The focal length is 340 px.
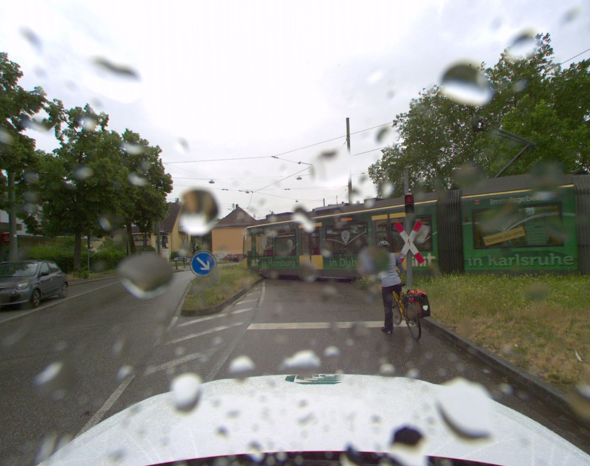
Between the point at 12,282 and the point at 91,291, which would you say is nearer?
the point at 12,282

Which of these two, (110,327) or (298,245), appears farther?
(298,245)

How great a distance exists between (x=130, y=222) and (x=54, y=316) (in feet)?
65.1

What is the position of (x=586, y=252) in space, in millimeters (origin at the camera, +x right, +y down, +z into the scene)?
(8185, 546, 9095)

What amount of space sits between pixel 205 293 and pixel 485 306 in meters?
7.93

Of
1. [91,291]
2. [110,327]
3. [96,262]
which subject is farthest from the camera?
[96,262]

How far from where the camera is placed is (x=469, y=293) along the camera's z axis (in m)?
6.89

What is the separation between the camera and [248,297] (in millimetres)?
10687

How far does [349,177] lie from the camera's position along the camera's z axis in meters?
26.4

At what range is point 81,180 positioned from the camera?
21355mm

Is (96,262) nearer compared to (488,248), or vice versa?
(488,248)

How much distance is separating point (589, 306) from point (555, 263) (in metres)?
4.05

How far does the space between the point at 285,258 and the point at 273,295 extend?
20.3 feet

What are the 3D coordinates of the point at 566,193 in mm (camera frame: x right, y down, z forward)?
(7786, -1099, 9352)

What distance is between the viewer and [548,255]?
9.48 metres

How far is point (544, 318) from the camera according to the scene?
5.61 m

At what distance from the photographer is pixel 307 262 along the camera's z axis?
15903mm

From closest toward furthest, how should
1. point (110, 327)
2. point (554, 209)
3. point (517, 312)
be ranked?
point (517, 312), point (110, 327), point (554, 209)

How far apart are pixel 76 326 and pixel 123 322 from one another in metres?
1.01

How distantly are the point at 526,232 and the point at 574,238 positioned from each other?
3.91 feet

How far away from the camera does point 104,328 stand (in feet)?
24.1

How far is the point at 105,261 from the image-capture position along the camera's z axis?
34175 mm

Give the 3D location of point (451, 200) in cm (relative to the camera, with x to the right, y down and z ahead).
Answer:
(525, -108, 1107)
